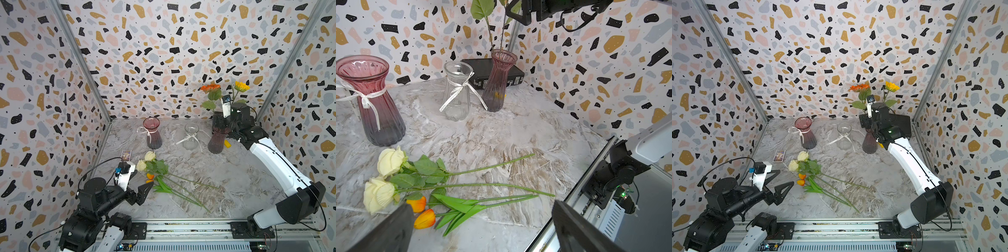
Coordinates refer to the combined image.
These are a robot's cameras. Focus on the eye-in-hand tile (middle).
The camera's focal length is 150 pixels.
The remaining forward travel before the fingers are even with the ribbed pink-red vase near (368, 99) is 257mm.
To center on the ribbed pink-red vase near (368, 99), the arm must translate left.
